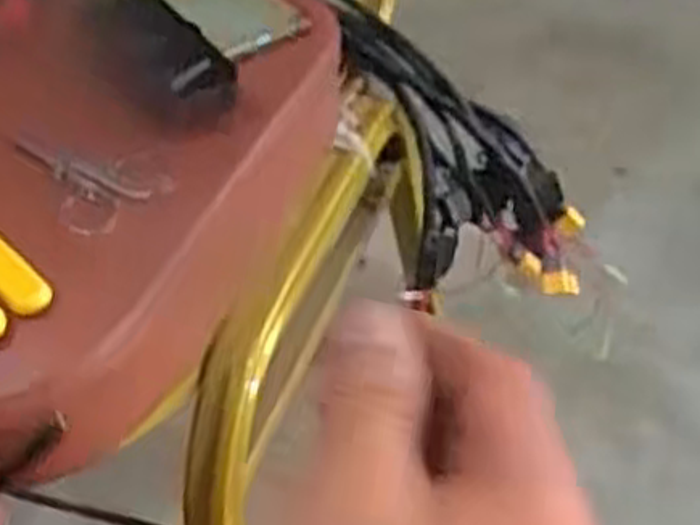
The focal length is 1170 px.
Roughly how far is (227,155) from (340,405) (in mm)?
341

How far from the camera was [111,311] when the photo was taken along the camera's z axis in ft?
1.971

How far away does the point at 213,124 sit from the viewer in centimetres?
61.1

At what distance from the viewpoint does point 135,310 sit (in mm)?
597

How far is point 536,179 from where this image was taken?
75.7 centimetres

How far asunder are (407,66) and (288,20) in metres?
0.107

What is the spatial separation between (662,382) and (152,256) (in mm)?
527

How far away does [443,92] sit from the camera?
2.388 ft

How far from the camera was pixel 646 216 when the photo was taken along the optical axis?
1.179m

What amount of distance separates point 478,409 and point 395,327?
0.031 metres

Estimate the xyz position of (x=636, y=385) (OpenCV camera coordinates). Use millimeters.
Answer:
(237, 102, 969)

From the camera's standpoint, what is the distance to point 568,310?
0.835m

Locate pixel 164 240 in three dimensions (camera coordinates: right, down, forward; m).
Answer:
(-0.096, -0.011, 0.612)

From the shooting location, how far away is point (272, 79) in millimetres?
652

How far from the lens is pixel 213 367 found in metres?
0.570

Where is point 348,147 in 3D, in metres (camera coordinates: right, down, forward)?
(-0.001, -0.068, 0.700)
